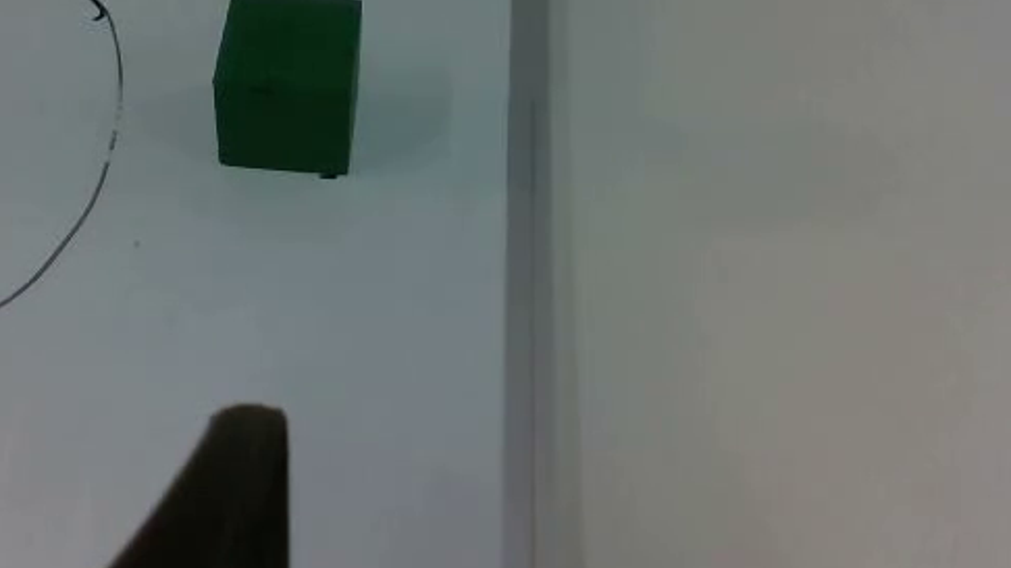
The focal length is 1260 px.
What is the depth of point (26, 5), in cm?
54.9
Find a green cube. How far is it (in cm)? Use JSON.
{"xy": [286, 82], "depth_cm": 44.8}
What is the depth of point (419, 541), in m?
0.39
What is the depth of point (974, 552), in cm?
39.1
